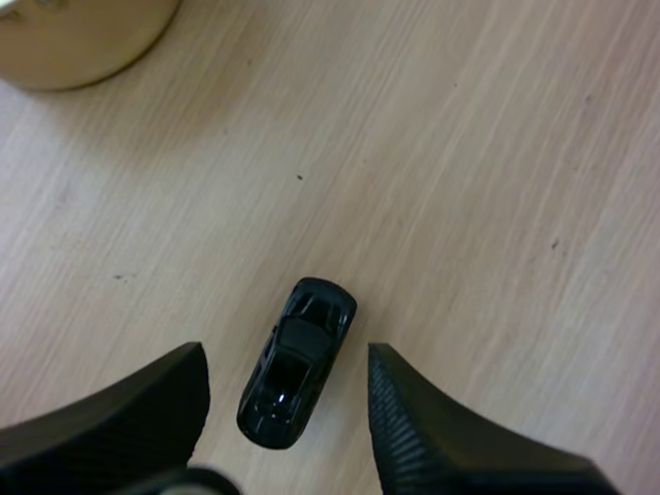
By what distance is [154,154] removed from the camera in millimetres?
188

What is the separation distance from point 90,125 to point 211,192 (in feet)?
0.239

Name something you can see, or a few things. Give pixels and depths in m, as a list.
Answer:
- table (495,155): 0.171 m
- car (297,366): 0.149 m

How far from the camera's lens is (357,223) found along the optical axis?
174 millimetres

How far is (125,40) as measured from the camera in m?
0.173

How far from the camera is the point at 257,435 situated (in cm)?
14.7

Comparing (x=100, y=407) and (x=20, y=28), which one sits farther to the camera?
(x=20, y=28)

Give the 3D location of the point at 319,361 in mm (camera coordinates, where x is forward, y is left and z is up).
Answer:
(150, 5, -41)

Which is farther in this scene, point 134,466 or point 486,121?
point 486,121

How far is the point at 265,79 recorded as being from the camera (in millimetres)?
186

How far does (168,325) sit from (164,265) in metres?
0.027

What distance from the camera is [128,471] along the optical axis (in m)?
0.082

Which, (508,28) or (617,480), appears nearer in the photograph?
(617,480)

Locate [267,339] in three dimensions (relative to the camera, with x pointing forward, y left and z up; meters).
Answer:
(0.173, 0.028, -0.038)

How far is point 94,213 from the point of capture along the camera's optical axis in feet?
0.616

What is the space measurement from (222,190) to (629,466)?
0.658 ft

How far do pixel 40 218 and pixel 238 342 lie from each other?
115 mm

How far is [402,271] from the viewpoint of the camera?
0.170 meters
